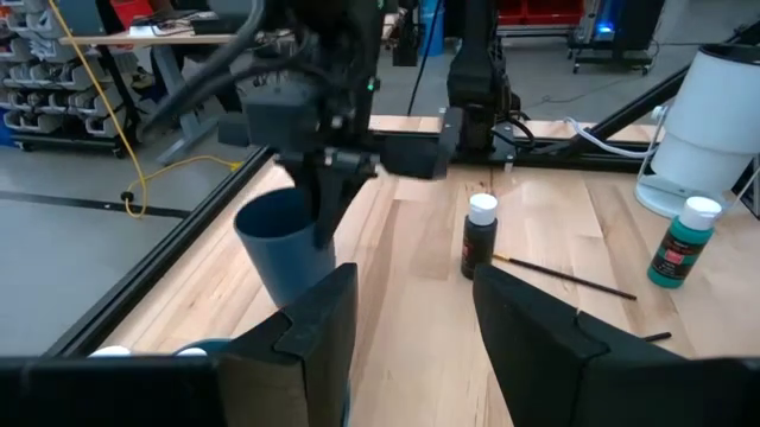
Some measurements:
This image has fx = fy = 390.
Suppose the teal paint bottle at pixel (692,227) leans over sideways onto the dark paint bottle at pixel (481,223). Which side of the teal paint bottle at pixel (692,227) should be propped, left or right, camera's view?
left
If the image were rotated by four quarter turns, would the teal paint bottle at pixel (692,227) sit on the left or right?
right
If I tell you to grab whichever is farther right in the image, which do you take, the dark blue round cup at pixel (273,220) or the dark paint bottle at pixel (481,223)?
the dark paint bottle
